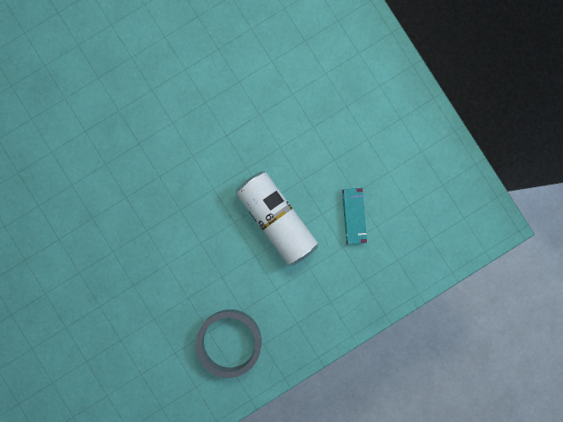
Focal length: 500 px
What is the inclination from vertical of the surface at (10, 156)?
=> 90°
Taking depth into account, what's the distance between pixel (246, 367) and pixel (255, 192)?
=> 25 centimetres
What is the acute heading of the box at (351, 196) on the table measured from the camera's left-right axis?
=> 86°
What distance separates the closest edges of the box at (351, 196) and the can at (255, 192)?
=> 4 centimetres
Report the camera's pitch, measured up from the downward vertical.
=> 2°
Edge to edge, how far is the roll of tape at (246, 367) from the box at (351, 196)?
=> 18 centimetres
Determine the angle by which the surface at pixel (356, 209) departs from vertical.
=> 90°
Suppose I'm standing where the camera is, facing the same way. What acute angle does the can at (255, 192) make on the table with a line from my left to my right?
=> 54°
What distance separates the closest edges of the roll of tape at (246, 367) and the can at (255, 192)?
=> 9 centimetres
